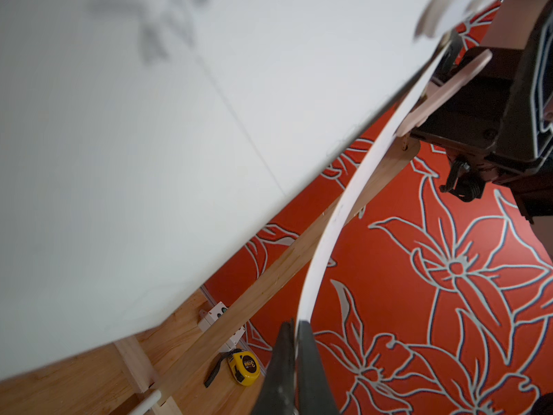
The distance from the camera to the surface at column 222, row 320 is 30.3cm.
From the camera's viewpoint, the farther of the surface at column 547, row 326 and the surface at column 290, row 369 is the surface at column 547, row 326.
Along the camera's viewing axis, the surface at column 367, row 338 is 54.1cm out.
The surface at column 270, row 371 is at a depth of 7.1cm.
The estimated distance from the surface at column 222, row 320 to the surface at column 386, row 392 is 47.1cm.
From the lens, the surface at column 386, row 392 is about 52.5cm away.
